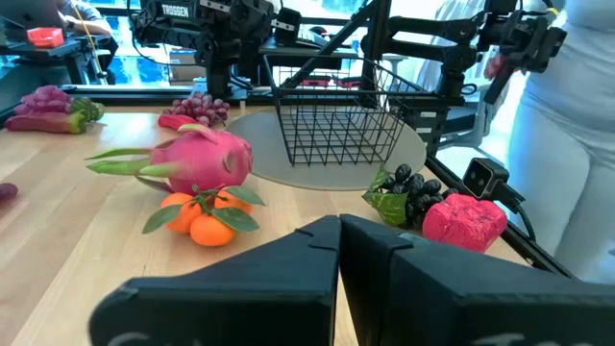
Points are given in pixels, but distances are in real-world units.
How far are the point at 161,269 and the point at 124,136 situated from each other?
37.3 centimetres

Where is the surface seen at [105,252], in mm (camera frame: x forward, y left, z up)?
(301, 200, -75)

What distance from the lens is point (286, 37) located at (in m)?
0.605

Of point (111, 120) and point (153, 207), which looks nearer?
point (153, 207)

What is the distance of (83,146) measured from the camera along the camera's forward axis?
51.3 cm

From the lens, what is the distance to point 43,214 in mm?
348

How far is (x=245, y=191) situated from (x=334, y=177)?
0.535 ft

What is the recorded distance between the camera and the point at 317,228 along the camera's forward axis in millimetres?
84

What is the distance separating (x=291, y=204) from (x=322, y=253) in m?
0.330

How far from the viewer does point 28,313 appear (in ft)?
0.784

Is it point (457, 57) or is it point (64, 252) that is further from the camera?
point (457, 57)

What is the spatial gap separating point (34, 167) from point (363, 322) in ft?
1.806

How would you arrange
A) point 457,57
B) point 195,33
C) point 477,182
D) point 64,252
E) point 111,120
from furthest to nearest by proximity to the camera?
1. point 457,57
2. point 195,33
3. point 111,120
4. point 477,182
5. point 64,252

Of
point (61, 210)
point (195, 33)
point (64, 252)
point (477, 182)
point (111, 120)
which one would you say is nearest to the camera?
point (64, 252)

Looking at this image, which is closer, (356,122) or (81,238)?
(81,238)

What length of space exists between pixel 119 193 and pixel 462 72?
825mm

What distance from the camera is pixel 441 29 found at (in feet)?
2.461

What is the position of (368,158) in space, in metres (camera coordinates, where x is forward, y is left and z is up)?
(0.517, -0.097, 0.029)

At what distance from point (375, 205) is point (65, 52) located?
186.6cm

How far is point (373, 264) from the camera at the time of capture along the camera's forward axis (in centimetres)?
7.5

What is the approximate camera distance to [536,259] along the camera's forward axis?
0.328 m

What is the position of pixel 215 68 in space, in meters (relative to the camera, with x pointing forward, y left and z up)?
(0.684, 0.208, 0.236)

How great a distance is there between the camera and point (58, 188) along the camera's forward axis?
0.398 metres
